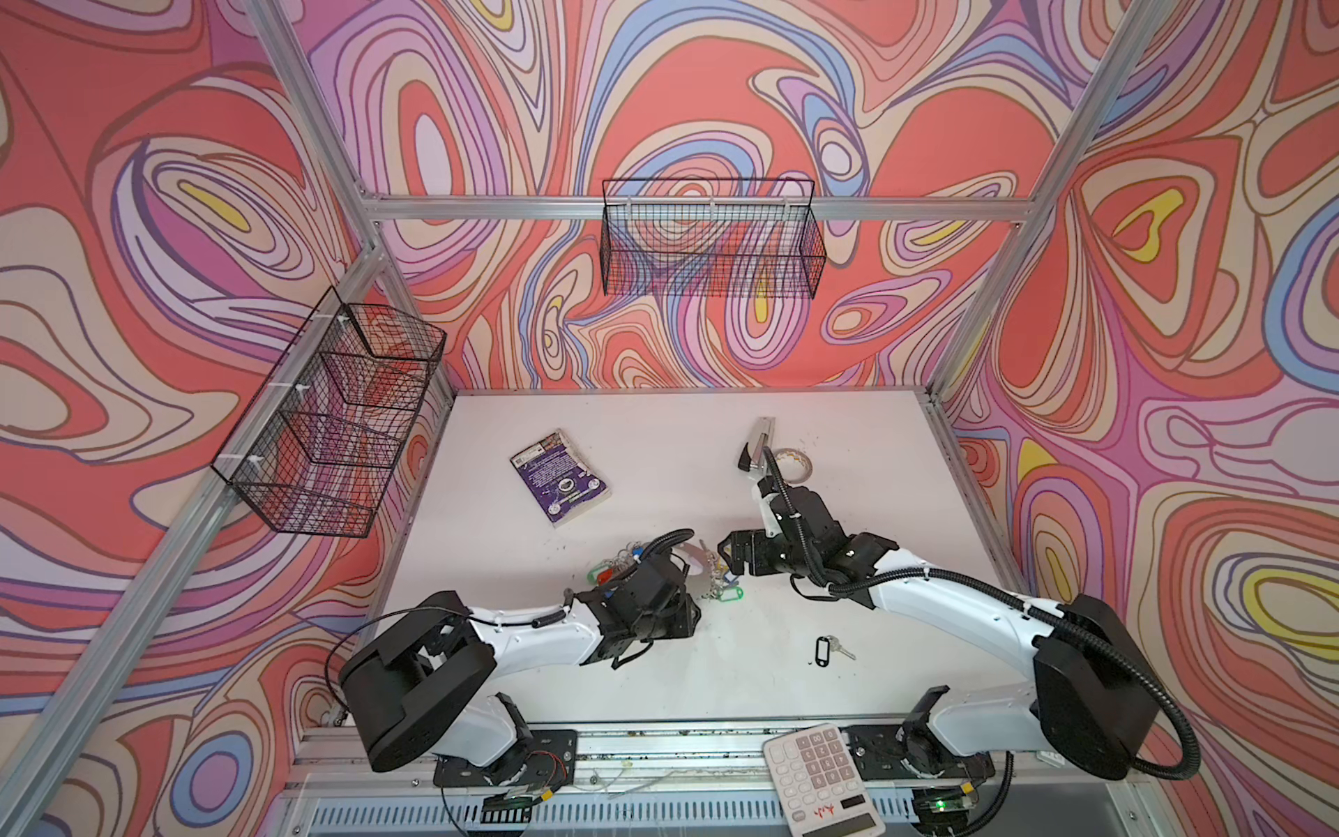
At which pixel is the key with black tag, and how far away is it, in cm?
(824, 645), 85.6 cm
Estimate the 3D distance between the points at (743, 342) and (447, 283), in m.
0.648
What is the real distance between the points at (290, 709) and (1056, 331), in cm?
136.5
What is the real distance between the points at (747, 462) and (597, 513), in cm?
33.1
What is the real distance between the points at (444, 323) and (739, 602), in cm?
85.4
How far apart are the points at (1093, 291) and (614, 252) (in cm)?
80.0
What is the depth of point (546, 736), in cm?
75.4
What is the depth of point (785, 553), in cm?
72.4
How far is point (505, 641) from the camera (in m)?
0.485
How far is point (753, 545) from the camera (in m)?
0.754
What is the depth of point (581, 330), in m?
1.155
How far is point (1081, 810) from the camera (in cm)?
72.2
